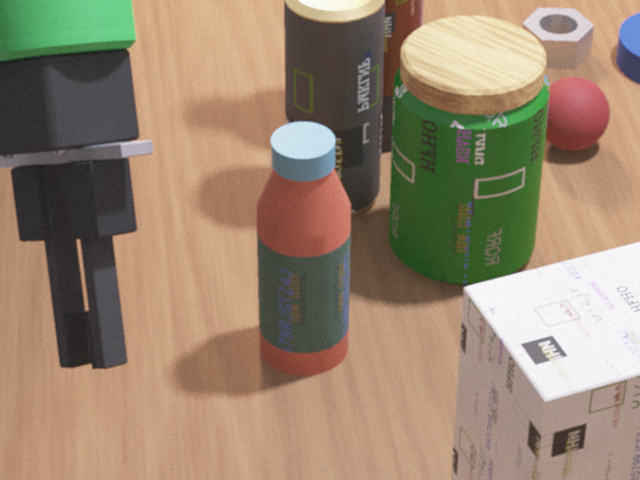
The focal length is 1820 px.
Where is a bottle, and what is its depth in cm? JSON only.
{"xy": [303, 254], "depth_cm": 86.7}
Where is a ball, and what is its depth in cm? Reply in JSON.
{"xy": [576, 113], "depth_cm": 104.0}
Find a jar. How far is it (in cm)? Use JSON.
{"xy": [467, 149], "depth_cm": 91.0}
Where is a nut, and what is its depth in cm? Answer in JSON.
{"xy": [561, 35], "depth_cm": 113.1}
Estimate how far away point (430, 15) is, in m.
1.189
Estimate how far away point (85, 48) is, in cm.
76.1
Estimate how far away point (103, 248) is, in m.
0.787
